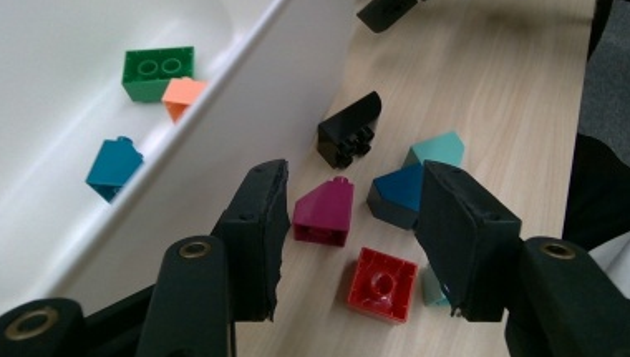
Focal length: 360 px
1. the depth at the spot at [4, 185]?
22.8 cm
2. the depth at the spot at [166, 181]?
9.0 cm
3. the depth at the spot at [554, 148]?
25.6 cm
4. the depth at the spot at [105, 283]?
8.1 cm
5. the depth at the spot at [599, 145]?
33.6 cm
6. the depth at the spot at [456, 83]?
28.3 cm
